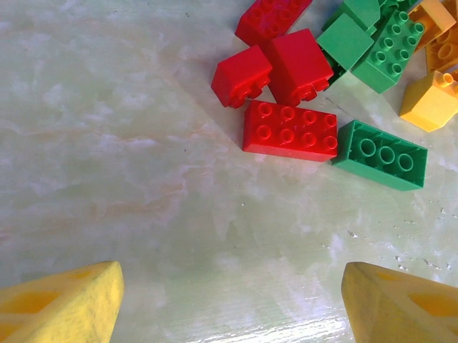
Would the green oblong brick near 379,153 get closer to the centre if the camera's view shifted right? Yes.
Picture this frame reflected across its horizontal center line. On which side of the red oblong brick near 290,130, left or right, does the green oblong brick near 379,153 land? Right.
